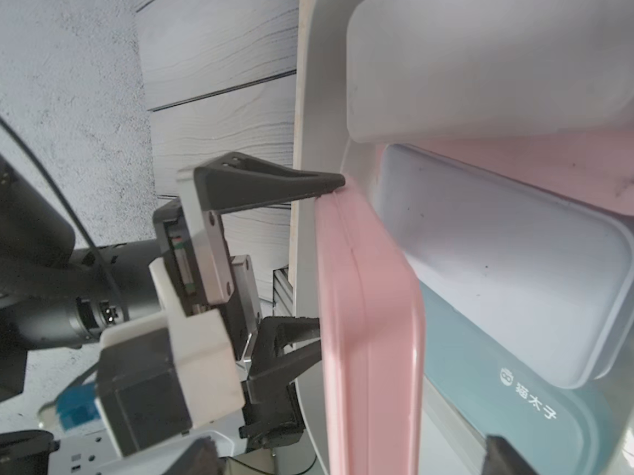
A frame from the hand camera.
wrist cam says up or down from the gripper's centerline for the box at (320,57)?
Up
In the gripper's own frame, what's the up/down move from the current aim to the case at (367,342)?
Up by 0.010 metres
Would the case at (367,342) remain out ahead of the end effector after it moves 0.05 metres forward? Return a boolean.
False
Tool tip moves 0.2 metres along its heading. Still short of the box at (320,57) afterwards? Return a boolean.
True
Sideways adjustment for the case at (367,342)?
Right by 0.004 metres
